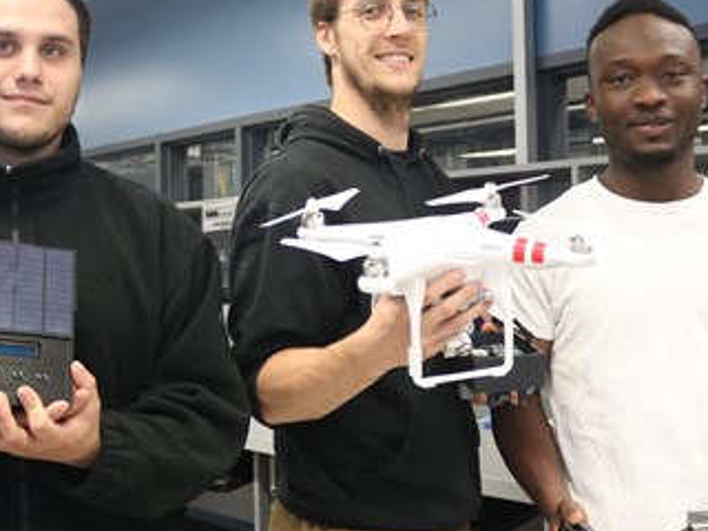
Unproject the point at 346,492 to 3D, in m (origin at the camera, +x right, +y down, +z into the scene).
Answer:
(-0.01, 0.31, 1.46)

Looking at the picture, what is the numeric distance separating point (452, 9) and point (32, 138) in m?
3.23

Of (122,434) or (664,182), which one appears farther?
(664,182)

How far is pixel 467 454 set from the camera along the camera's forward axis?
1514mm

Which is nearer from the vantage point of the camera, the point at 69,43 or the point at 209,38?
the point at 69,43

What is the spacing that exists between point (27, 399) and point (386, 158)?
70 cm

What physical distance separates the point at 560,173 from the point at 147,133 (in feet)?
10.7

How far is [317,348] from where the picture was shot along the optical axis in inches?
54.3

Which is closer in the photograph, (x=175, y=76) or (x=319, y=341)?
(x=319, y=341)

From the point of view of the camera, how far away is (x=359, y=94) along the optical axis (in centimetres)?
155

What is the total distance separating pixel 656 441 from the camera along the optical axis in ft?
4.47

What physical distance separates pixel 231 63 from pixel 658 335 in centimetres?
426

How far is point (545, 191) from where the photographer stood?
3.52 metres

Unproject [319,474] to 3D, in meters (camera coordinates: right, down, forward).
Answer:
(-0.05, 0.29, 1.48)

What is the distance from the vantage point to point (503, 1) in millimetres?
4033

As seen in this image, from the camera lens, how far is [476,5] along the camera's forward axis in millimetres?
4125

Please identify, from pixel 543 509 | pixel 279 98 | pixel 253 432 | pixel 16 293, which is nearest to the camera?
pixel 16 293

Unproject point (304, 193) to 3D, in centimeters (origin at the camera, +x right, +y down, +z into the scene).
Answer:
(-7, -10, 145)

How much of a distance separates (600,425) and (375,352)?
34cm

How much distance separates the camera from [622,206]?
1469 millimetres

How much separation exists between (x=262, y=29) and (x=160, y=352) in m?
4.13

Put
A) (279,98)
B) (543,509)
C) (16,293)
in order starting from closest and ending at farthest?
(16,293) < (543,509) < (279,98)

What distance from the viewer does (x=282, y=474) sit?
1.58 m
